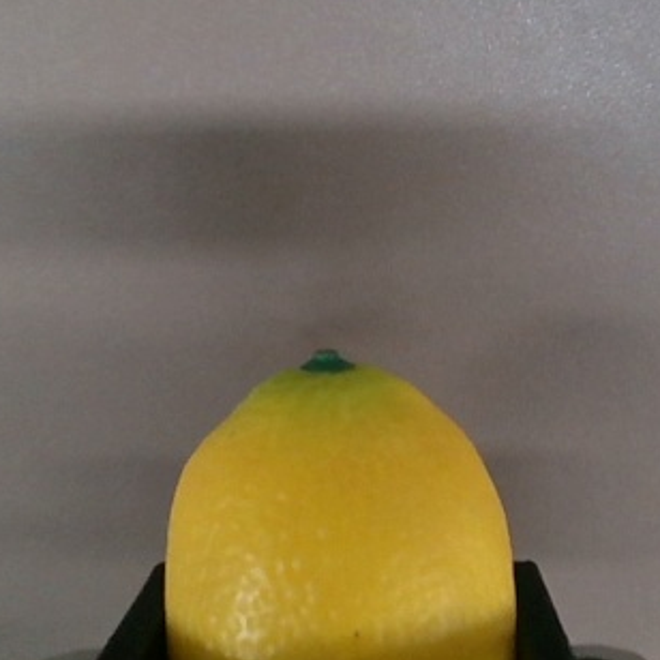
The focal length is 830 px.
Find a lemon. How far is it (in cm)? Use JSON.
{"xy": [341, 588], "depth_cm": 11.9}
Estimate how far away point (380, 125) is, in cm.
19.1
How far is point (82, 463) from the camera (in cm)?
21.4
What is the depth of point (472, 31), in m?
0.185
